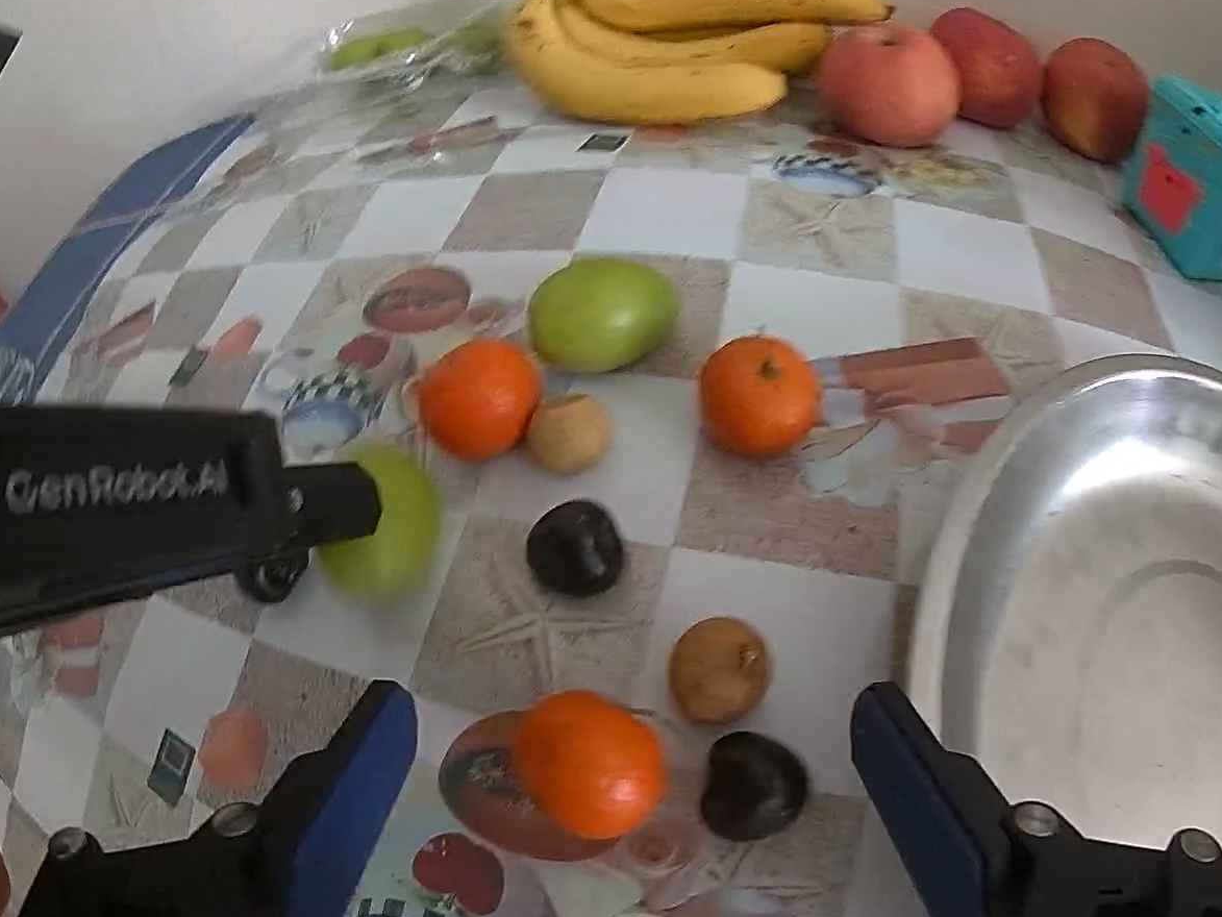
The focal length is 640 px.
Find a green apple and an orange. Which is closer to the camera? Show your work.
Green apple: at (599, 312), depth ≈ 19.5 cm
Orange: at (581, 754), depth ≈ 13.2 cm
Depths: 13.2 < 19.5
Closer to the camera: orange
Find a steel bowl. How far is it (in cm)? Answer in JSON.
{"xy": [1161, 613], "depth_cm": 15.1}
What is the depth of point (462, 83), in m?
0.372
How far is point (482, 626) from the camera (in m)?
0.183
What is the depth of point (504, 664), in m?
0.177
